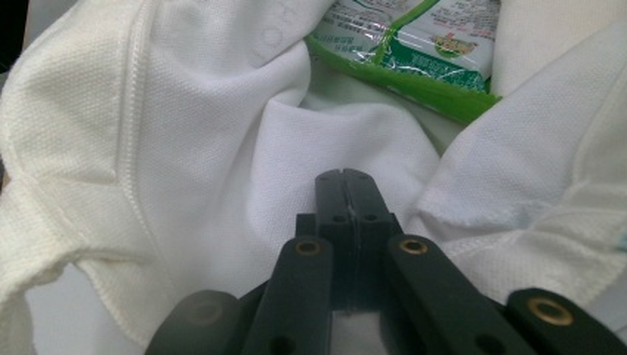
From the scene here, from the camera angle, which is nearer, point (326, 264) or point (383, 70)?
point (326, 264)

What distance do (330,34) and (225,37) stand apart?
8.1cm

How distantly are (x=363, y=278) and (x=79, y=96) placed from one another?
0.276ft

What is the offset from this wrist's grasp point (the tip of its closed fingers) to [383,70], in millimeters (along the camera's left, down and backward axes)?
(-23, -55, -33)

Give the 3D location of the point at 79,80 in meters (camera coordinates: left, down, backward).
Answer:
(0.057, -0.024, -0.078)

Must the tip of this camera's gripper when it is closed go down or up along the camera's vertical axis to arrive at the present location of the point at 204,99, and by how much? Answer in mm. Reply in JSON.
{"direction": "up", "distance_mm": 29}

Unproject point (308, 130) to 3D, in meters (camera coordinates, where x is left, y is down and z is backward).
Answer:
(0.002, -0.017, -0.120)

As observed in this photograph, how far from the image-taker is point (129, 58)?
0.08m

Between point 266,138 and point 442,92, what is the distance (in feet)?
0.24

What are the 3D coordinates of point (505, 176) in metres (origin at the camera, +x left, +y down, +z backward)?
(-0.058, 0.000, -0.096)

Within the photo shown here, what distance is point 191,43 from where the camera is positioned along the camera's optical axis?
0.303 ft

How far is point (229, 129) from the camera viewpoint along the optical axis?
0.11m

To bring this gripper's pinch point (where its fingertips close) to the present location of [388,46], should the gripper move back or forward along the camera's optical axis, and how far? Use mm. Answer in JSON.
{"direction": "forward", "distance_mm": 38}

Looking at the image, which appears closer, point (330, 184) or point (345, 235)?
point (345, 235)

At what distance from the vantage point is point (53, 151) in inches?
3.09

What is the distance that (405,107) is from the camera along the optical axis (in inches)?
5.66

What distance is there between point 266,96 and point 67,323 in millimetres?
131

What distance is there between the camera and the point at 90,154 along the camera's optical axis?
0.273 feet

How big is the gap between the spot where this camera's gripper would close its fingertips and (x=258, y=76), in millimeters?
52

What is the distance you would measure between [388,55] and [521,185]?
0.09 meters

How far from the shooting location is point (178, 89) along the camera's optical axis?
0.09 metres

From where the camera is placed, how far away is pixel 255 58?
0.12m

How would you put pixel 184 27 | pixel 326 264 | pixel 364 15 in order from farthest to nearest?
pixel 364 15 > pixel 184 27 > pixel 326 264

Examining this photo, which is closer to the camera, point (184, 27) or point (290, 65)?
point (184, 27)

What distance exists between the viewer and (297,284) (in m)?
0.06

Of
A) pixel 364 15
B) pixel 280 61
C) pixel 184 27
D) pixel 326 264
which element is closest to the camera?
pixel 326 264

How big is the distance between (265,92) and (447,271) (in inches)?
3.47
